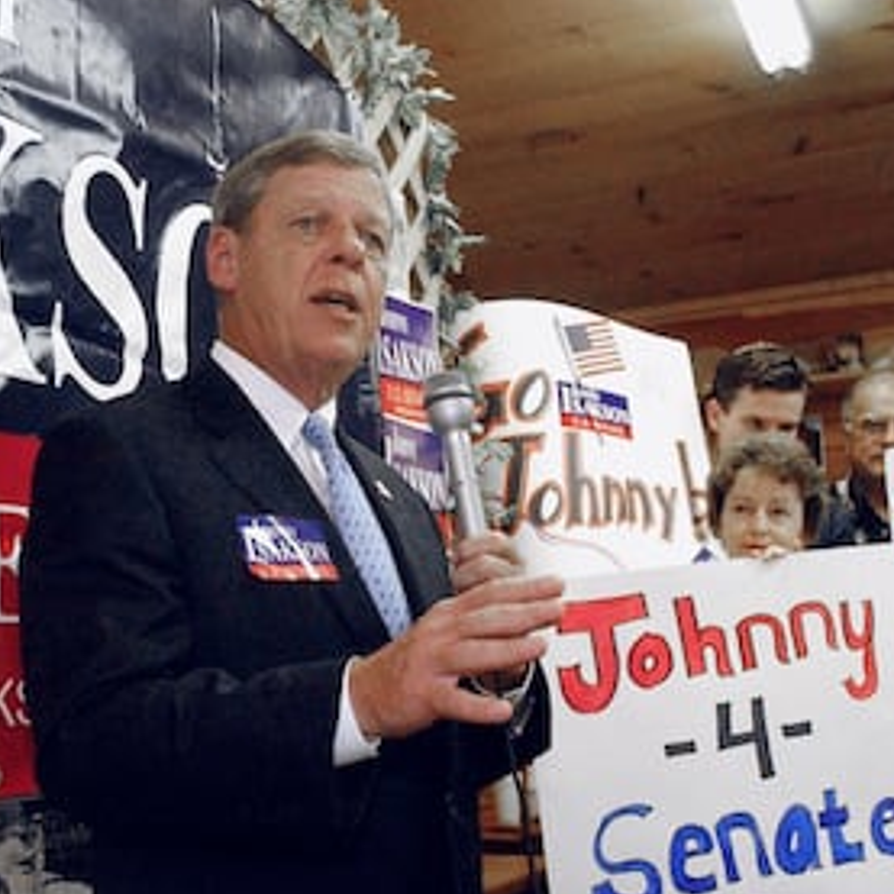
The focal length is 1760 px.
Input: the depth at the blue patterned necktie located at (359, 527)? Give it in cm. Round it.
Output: 164 cm
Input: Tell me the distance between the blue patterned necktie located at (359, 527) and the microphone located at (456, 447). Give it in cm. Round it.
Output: 15 cm
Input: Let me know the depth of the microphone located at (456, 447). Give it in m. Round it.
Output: 1.54 m
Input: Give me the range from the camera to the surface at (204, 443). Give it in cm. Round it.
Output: 155 cm
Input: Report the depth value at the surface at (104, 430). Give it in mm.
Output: 1506 mm
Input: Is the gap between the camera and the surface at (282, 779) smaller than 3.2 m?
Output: yes
